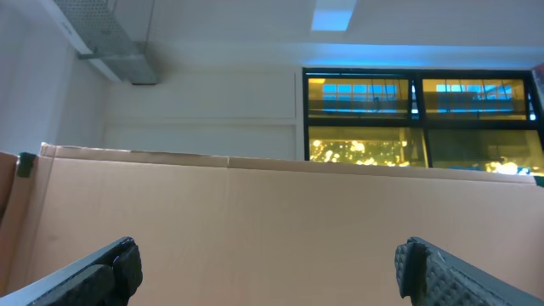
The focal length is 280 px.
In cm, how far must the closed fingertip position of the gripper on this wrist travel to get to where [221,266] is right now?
69.2

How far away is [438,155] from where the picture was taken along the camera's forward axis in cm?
231.7

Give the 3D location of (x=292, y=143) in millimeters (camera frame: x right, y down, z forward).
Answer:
(171, -89, 2374)

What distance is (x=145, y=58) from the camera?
7.400 ft

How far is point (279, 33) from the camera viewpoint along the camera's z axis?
225.2 cm

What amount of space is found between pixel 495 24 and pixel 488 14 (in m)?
0.095

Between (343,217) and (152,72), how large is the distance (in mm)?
2186

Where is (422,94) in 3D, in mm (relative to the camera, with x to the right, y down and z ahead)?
(1323, -523, 2434)

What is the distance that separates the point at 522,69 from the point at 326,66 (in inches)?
65.59

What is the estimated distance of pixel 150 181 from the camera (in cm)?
76.3

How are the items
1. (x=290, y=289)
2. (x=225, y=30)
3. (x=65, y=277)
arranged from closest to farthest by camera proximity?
1. (x=65, y=277)
2. (x=290, y=289)
3. (x=225, y=30)

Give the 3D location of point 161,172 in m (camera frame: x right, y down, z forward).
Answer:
(-0.313, 0.054, 0.772)

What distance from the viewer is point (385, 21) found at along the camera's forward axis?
219.7 centimetres

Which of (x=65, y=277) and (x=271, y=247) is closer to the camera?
(x=65, y=277)

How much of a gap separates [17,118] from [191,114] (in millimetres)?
1225

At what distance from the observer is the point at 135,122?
2.410 m

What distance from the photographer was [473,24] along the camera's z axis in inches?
84.87

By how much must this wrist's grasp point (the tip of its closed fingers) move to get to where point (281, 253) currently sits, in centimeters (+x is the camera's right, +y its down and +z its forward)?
(2.5, 23.5, 64.3)

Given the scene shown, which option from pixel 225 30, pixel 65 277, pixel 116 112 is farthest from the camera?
pixel 116 112

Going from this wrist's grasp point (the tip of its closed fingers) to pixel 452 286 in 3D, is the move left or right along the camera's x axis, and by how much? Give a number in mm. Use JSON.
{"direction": "right", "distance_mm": 48}

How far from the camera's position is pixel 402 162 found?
2363mm

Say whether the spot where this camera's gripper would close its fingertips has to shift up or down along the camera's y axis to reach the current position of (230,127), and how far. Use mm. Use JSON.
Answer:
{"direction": "up", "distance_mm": 265}

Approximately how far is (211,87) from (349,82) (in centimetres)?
126.2

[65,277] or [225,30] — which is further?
[225,30]

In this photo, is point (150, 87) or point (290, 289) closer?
point (290, 289)

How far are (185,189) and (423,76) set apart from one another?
246.5 cm

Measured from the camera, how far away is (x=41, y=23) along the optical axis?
2141 millimetres
